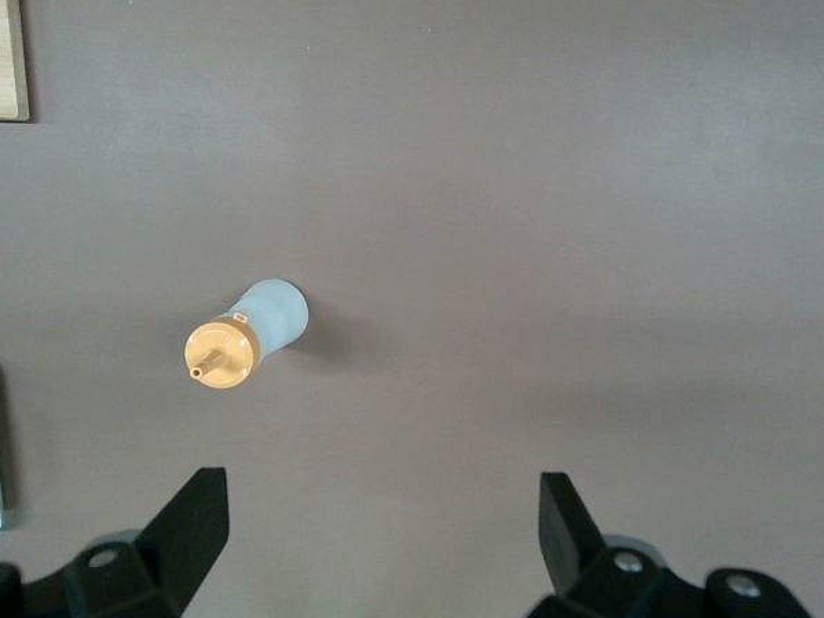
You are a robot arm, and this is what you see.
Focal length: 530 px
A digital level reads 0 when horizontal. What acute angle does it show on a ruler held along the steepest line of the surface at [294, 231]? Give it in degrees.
0
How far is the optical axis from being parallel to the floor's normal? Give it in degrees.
12
